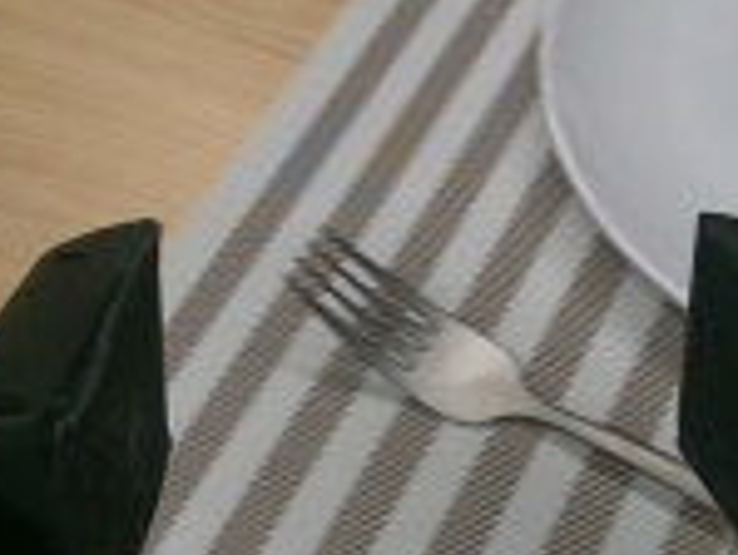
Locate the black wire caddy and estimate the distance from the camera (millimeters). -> black wire caddy not visible
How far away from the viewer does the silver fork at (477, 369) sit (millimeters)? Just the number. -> 265
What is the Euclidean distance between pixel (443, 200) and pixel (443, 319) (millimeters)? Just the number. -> 39
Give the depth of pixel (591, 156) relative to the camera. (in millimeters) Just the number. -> 276
